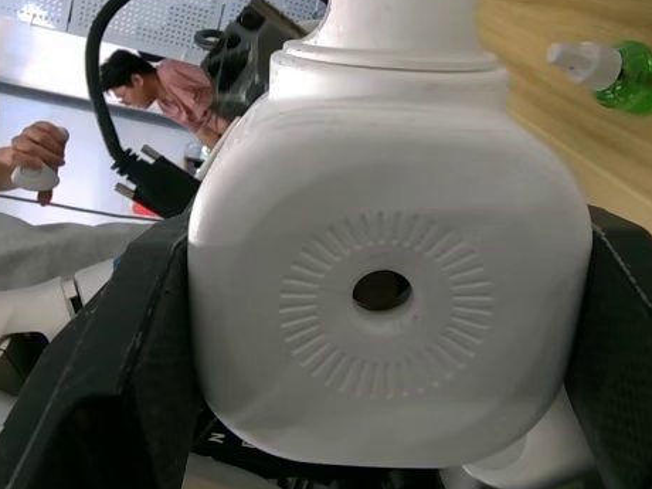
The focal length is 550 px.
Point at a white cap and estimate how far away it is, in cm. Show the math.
Position in the image: (590, 63)
Opposite edges: (556, 66), (621, 66)
Size in the image = 621 − 556 = 65 px
True size ≈ 3.9 cm
Distance = focal length × true size ÷ size in the image = 550 × 3.9 ÷ 65 = 33.0 cm
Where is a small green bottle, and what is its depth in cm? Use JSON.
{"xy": [631, 77], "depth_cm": 33.6}
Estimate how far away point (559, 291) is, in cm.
7.4
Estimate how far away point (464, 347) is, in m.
0.077
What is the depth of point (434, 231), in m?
0.072
